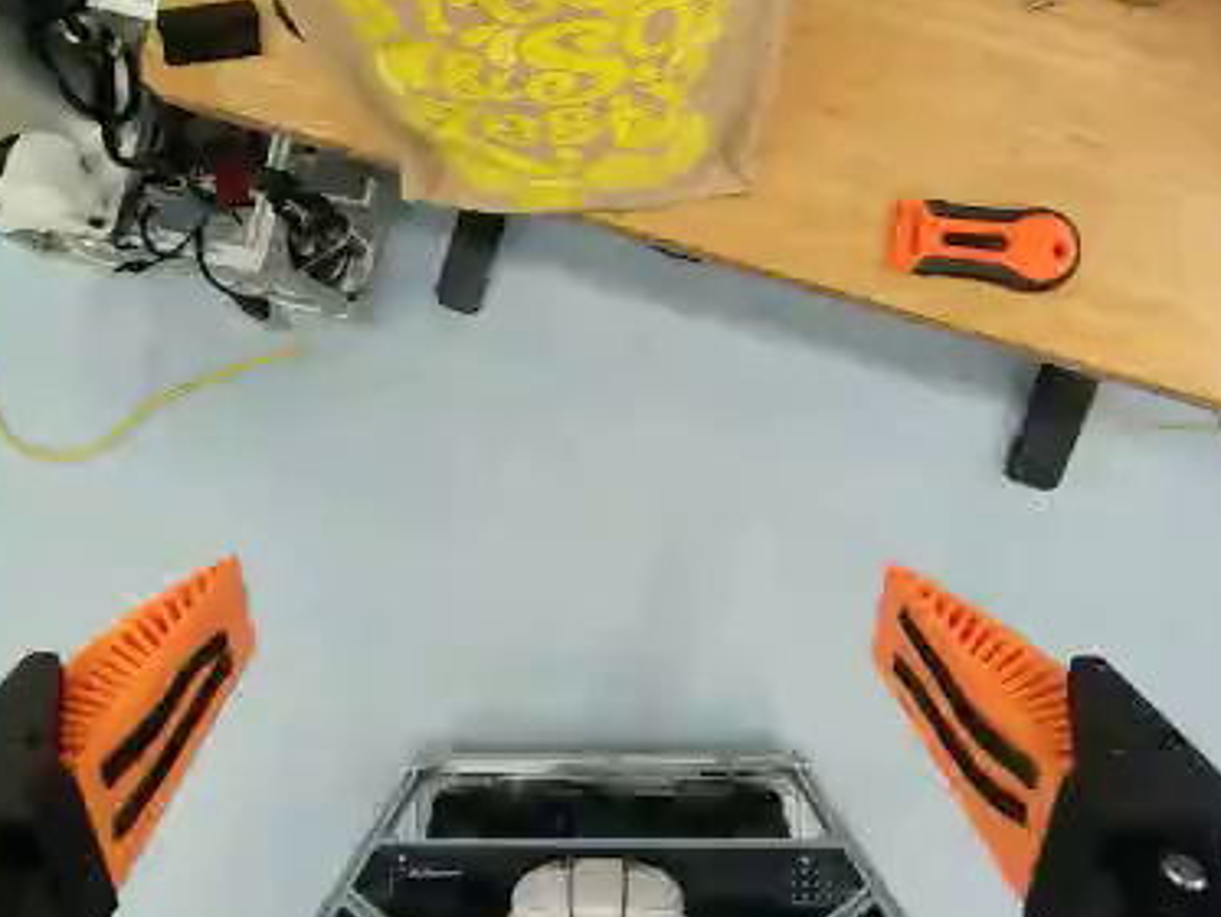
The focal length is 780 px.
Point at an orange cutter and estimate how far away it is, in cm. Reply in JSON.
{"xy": [1022, 250], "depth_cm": 46.3}
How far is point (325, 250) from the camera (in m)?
1.070
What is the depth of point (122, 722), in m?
0.129
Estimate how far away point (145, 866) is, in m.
1.203
